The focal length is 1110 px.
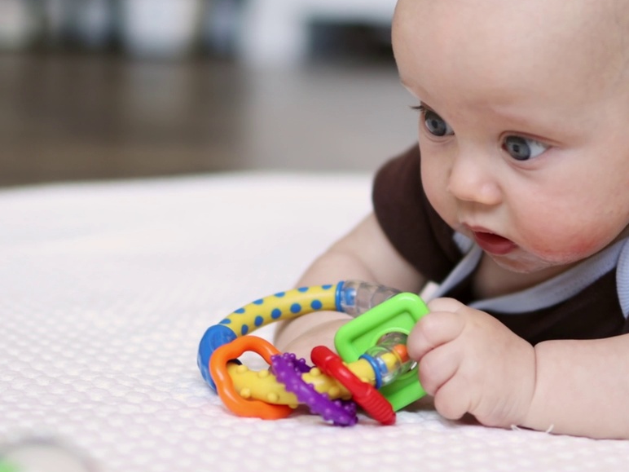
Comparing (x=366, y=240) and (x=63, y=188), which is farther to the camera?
(x=63, y=188)

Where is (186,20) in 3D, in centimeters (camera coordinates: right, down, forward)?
(-44, -75, 382)

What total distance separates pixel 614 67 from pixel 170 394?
12.1 inches

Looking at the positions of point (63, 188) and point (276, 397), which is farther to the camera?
point (63, 188)

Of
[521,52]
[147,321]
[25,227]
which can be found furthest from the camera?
[25,227]

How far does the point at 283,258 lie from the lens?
1.05 metres

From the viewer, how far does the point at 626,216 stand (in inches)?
25.2

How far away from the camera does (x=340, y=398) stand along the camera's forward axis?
608mm

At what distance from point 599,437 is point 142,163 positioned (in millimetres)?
1223

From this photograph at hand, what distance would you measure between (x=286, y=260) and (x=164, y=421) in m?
0.47

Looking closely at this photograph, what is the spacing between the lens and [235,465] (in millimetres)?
525

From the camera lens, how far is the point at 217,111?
236cm

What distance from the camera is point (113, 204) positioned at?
1.27 m

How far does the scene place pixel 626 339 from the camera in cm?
60

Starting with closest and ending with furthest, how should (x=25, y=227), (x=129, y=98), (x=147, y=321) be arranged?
(x=147, y=321), (x=25, y=227), (x=129, y=98)

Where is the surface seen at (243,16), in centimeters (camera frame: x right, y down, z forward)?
(-26, -79, 399)

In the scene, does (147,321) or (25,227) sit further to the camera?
(25,227)

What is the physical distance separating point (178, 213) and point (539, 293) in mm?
594

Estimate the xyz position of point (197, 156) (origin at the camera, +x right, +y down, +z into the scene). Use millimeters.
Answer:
(-190, -128, 1794)

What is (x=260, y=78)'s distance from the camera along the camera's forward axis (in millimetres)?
3080

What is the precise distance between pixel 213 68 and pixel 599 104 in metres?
2.82

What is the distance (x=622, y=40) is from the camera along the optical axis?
0.58 metres

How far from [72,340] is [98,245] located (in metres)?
0.34
